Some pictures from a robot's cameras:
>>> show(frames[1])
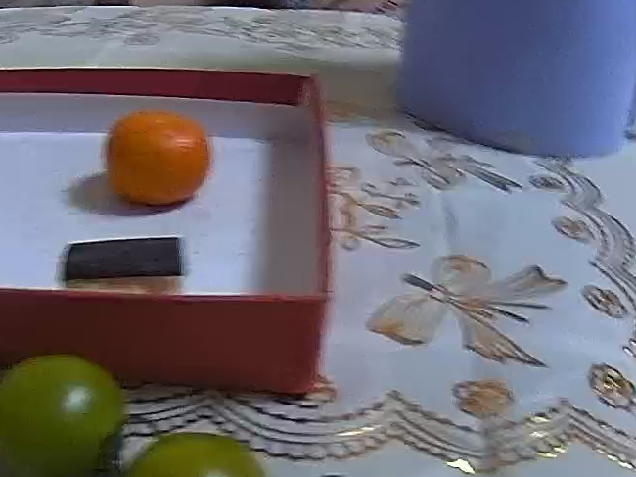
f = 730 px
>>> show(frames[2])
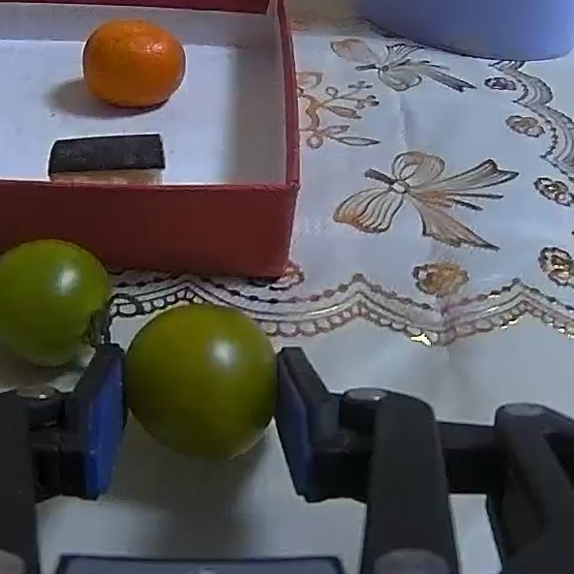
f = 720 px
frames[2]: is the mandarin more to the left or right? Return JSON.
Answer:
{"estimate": "left"}
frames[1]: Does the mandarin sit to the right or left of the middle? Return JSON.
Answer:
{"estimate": "left"}
